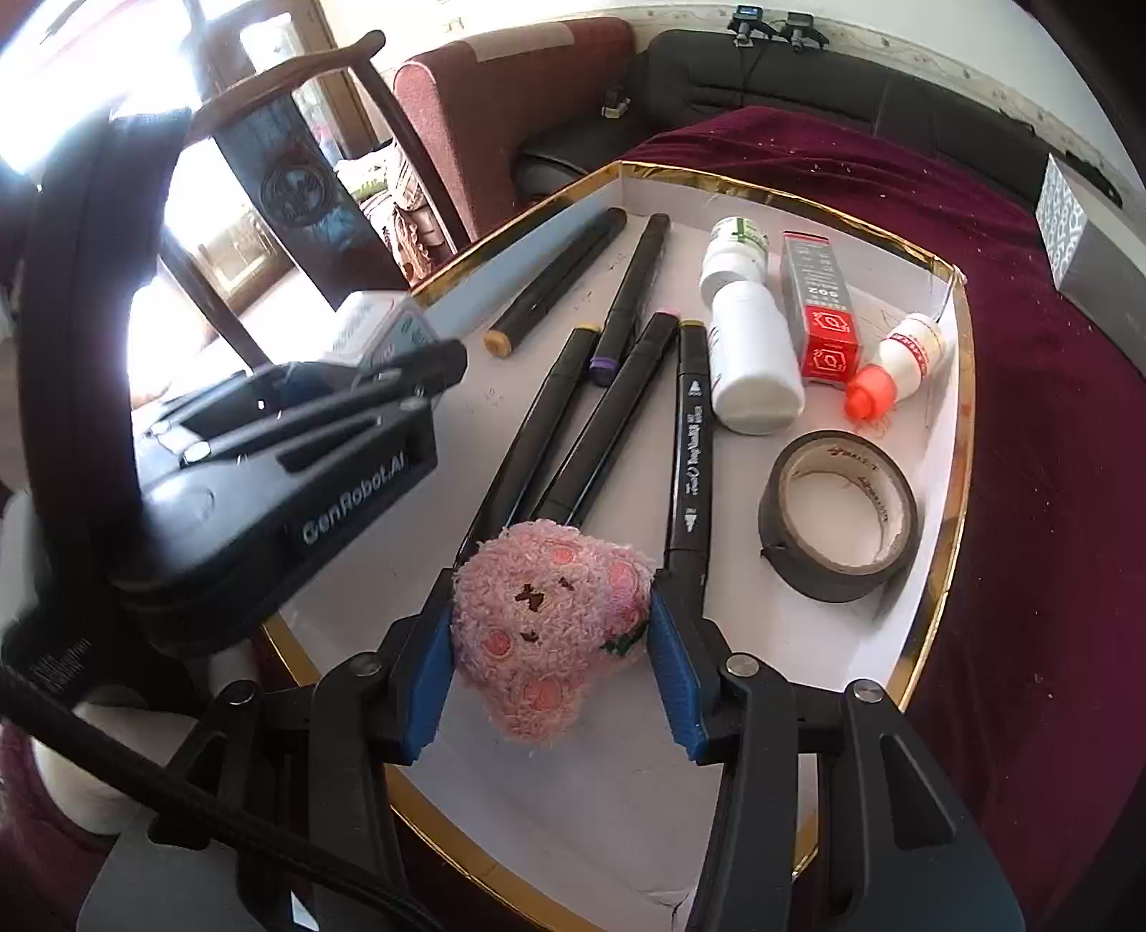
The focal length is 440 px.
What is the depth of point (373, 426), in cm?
9.6
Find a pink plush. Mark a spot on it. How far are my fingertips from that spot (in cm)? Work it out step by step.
Where the fingertips would meet: pixel (553, 593), depth: about 12.9 cm
Pink plush: pixel (549, 624), depth: about 9.9 cm
Forward = object depth - fingertip depth = 9.9 - 12.9 = -3.0 cm
Right of the fingertips: about -0.1 cm
Down from the fingertips: about -0.1 cm
Total distance = sqrt(forward^2 + right^2 + down^2) = sqrt((-3.0)^2 + (-0.1)^2 + (-0.1)^2) = 3.0 cm
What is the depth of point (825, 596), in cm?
11.9
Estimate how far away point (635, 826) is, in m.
0.098
